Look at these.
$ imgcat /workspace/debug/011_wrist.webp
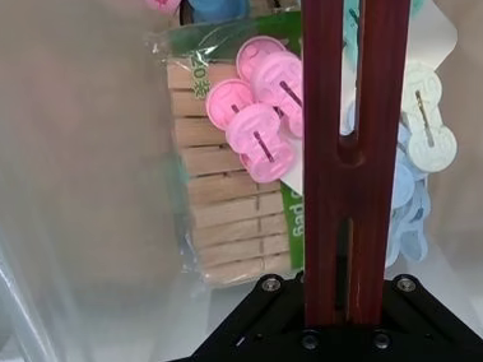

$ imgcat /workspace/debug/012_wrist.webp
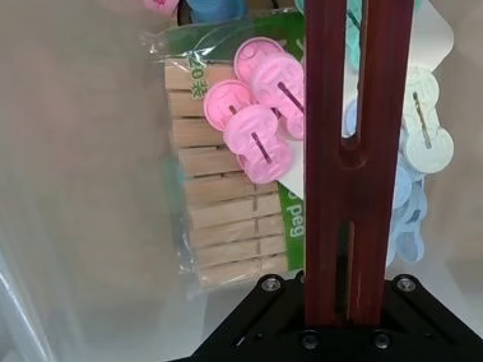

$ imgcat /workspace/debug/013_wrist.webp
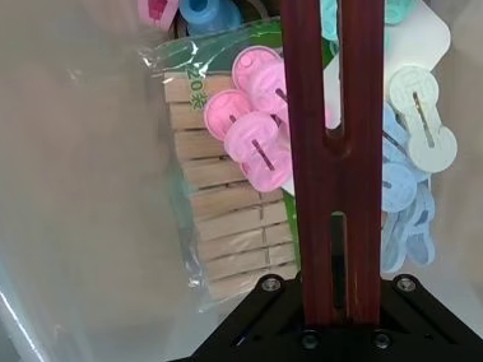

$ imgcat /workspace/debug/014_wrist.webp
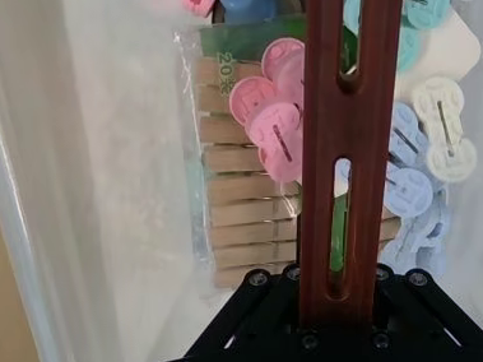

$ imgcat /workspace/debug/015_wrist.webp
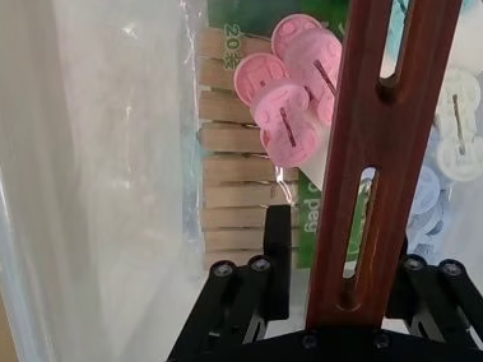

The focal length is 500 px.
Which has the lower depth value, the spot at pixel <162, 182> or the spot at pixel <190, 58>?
spot at pixel <190, 58>
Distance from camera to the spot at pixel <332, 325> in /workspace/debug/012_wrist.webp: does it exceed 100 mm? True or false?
true
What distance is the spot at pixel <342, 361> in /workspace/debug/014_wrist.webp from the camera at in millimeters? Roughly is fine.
117
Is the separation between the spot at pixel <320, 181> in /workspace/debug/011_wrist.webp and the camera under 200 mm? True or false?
true
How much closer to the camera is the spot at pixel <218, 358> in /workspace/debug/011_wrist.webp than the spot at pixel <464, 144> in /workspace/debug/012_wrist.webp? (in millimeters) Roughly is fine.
214
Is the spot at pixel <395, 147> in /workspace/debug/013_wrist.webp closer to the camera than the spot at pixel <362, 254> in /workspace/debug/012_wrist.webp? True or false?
false
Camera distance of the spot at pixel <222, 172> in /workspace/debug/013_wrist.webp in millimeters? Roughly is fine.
257
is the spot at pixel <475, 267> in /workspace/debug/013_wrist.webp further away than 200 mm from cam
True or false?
true
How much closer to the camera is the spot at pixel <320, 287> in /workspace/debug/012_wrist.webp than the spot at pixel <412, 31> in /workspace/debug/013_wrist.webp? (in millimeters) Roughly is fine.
109
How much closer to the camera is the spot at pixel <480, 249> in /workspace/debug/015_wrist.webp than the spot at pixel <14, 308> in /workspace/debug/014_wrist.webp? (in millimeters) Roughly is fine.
153
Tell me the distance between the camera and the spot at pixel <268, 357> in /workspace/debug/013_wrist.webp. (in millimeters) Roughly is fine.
121
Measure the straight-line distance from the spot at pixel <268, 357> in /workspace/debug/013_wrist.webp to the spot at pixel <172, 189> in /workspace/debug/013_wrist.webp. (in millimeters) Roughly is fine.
190
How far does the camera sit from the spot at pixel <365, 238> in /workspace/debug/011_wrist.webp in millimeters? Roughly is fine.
116
